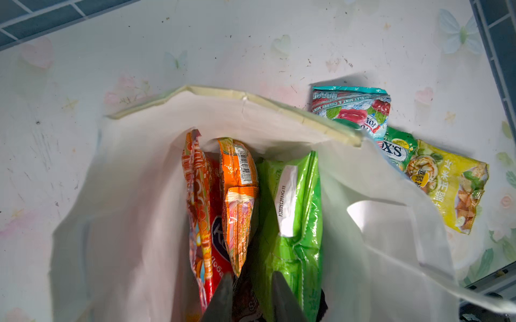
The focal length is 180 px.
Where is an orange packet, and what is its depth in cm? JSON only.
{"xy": [239, 178], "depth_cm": 14.0}
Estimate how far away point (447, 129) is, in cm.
35.6
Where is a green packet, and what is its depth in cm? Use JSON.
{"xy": [289, 234], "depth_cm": 13.0}
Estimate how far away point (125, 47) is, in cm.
31.6
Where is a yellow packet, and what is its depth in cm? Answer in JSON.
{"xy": [450, 176], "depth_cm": 32.2}
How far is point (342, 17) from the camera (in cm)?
33.7
